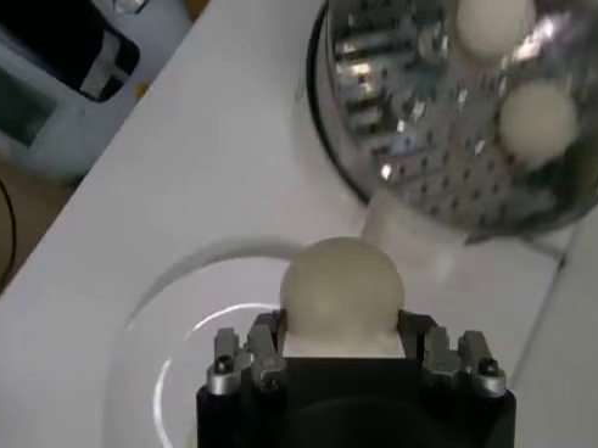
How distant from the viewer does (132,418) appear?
16.87 inches

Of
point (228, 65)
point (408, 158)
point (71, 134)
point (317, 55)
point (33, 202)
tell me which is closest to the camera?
point (317, 55)

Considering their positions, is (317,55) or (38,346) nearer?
(317,55)

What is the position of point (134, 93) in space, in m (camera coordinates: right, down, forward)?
(-0.383, -0.306, 0.954)

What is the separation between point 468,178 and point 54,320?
0.454 m

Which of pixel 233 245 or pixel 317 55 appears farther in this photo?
pixel 233 245

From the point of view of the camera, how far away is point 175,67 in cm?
48.6

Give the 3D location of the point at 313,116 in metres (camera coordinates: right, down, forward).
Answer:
(0.013, -0.095, 0.350)

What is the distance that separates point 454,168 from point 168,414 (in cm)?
39.8

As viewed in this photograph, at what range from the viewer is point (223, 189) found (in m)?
0.480

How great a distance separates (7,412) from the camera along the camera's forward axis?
42.2 centimetres

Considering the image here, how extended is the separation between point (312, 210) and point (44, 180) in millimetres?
884

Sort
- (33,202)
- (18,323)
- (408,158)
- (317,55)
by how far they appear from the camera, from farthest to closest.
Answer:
1. (33,202)
2. (18,323)
3. (408,158)
4. (317,55)

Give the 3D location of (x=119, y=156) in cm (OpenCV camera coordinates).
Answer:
(-20.3, -7.7, 46.5)

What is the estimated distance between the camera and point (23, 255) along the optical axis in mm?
1060

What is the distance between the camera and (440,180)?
1.245 ft

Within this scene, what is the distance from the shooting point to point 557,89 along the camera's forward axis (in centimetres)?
35.9

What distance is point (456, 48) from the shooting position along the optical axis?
0.389 metres

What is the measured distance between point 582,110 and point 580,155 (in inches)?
1.79

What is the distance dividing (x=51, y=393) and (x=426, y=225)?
0.417 metres

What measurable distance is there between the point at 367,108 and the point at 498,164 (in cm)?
14.7

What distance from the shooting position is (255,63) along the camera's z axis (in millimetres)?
501

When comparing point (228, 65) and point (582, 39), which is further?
point (228, 65)
